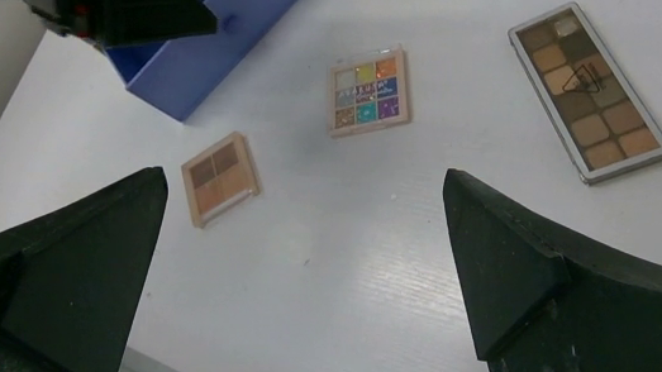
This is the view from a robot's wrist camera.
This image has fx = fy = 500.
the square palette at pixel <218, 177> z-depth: 17.9 inches
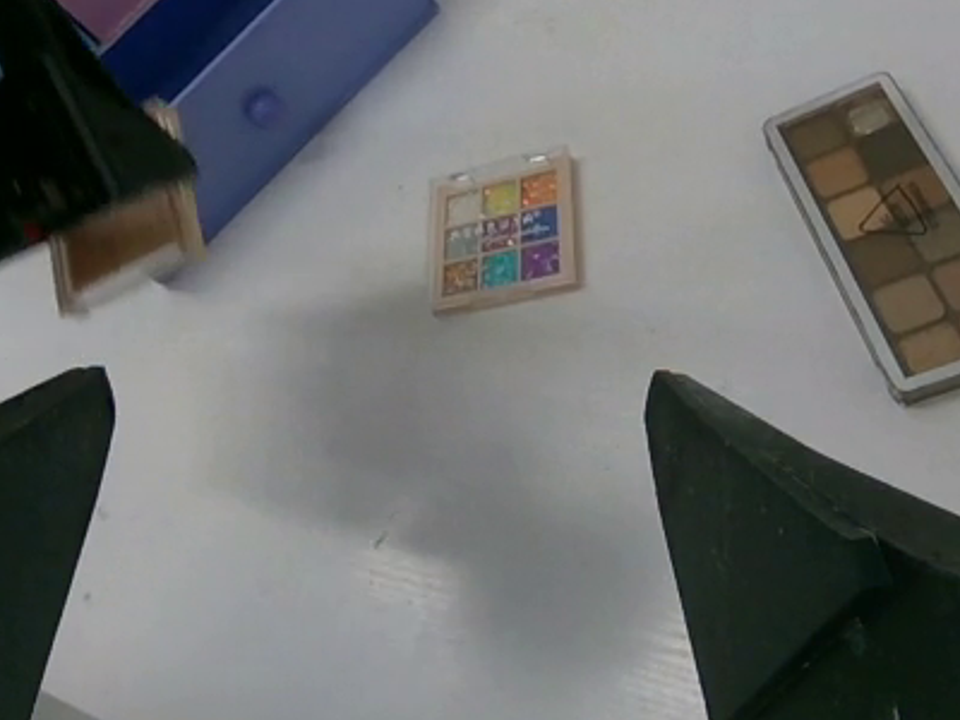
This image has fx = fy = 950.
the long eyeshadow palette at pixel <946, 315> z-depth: 12.6 inches
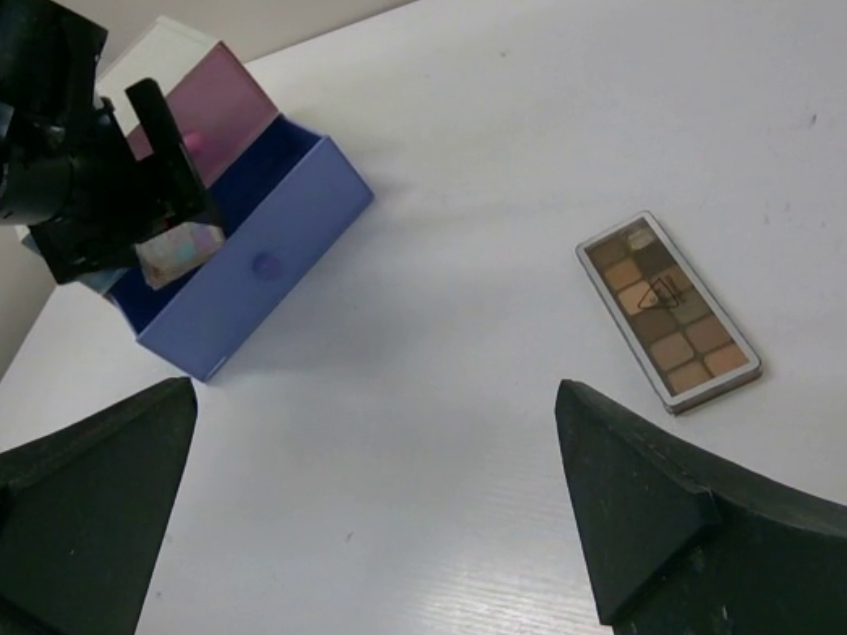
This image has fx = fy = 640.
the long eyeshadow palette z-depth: 13.4 inches
